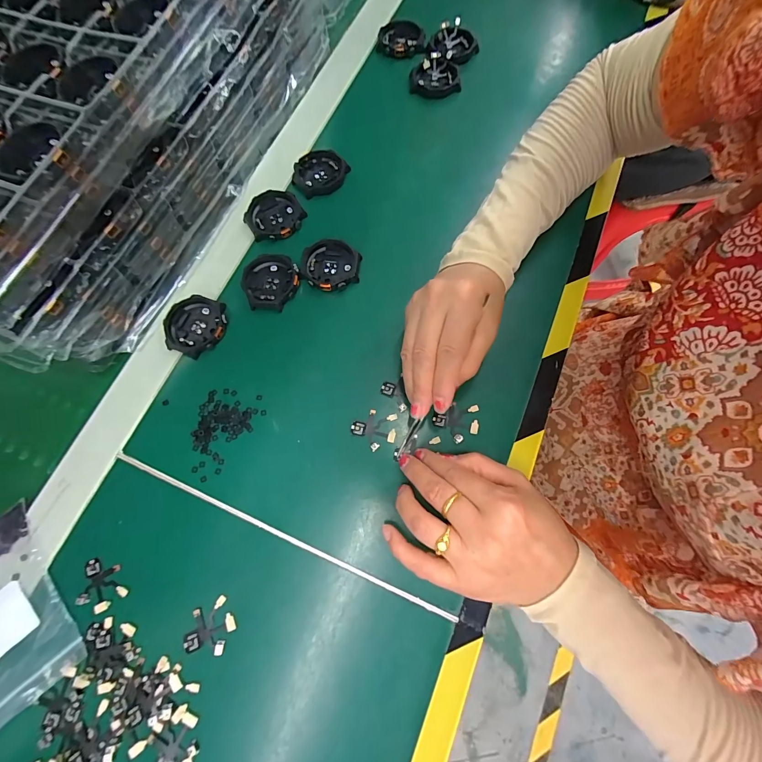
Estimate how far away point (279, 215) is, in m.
0.333
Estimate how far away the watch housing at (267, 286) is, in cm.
31.6
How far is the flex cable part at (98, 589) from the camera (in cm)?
24.9
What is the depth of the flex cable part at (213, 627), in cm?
23.9
